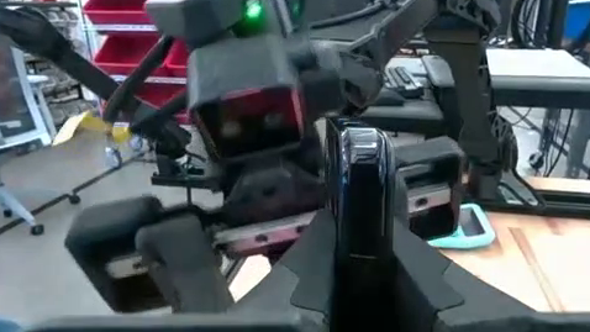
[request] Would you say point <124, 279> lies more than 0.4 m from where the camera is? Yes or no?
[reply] No
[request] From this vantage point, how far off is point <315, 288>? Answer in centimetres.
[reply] 6.4 cm
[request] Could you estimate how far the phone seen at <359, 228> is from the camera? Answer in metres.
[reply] 0.077 m
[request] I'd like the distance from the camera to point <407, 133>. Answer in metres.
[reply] 1.072 m
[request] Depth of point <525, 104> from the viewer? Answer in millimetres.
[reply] 1013 mm
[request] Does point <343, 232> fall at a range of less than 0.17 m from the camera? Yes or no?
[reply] Yes
